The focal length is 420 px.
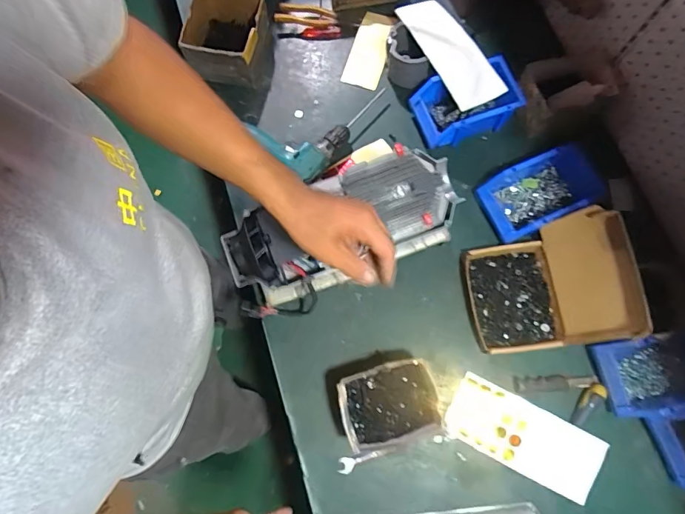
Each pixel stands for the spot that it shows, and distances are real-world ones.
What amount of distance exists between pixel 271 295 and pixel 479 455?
429 millimetres

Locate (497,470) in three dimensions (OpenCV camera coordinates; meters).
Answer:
(0.250, 0.345, 0.674)

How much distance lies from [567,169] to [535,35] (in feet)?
0.951

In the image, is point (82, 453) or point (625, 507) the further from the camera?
point (625, 507)

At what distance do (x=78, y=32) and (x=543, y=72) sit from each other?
0.751 meters

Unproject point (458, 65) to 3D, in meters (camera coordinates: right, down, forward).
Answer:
(0.234, -0.387, 0.845)

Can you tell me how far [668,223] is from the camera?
736mm

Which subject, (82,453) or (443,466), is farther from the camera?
(443,466)

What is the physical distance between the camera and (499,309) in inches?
28.71

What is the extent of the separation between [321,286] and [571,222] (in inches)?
16.38

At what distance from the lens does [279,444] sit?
135.9 centimetres

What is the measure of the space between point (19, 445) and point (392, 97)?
0.809 m

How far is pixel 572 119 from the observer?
2.534 feet

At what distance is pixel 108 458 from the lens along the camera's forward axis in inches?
11.01

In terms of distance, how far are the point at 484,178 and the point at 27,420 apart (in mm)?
752

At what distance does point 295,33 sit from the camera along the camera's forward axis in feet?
2.965

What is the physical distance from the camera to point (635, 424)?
26.95 inches

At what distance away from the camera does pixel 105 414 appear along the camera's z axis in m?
0.267

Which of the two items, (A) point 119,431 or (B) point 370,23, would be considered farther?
(B) point 370,23

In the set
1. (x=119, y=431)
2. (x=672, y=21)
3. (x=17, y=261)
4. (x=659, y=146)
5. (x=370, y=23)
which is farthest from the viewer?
(x=370, y=23)

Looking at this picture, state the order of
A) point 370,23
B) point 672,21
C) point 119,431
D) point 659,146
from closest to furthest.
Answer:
point 119,431 → point 672,21 → point 659,146 → point 370,23

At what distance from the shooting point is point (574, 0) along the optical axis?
2.508 feet

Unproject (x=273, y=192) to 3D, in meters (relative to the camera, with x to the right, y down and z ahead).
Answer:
(-0.071, -0.067, 0.433)
